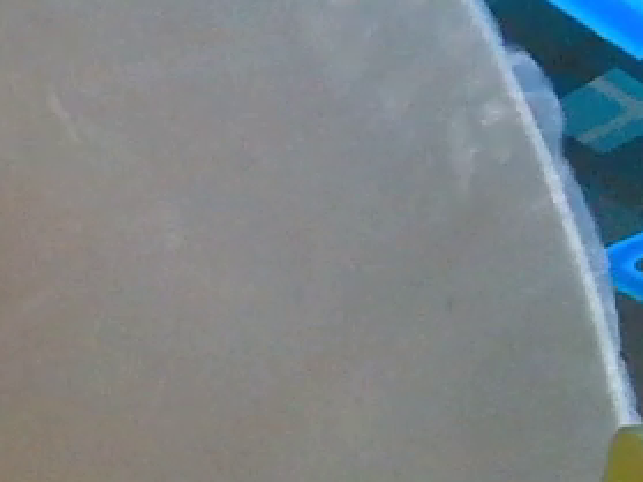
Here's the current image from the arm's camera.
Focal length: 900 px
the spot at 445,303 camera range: 13.6 cm
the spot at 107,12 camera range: 16.5 cm
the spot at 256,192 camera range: 15.7 cm
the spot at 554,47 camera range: 26.6 cm
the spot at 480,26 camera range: 12.8 cm
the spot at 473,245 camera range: 13.1 cm
